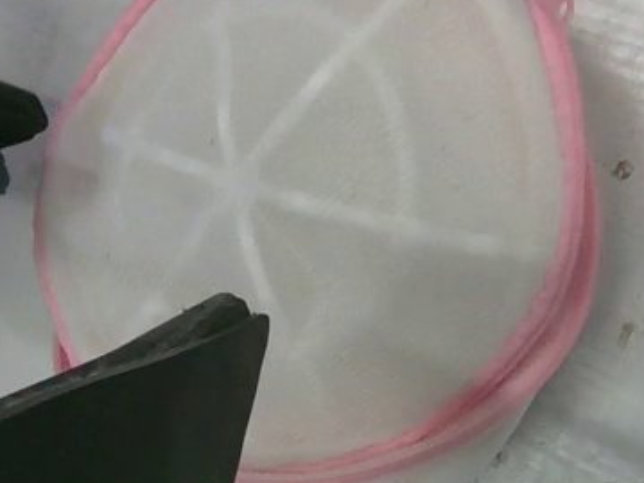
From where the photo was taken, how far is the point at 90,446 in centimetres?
9.2

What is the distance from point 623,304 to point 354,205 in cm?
7.7

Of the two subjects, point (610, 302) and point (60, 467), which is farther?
point (610, 302)

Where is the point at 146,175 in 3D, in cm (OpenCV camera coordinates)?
(-4.3, -1.7, 20.9)

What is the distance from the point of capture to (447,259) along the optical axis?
171 mm

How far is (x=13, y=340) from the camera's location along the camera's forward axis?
1.058ft

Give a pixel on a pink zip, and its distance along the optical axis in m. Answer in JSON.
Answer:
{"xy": [567, 110], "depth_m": 0.167}

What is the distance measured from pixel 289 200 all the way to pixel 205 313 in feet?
0.187

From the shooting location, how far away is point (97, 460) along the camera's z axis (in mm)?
93

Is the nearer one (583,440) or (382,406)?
(382,406)

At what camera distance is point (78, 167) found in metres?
0.227

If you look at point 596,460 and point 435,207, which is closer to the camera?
point 435,207

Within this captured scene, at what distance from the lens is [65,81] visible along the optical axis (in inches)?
12.09

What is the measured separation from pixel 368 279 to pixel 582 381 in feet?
0.227

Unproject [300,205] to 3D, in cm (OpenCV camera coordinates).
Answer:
(-0.4, -0.8, 18.6)

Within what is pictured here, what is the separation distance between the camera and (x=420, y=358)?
0.579 ft

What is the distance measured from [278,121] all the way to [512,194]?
0.058 metres

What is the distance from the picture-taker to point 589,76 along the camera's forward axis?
0.200m
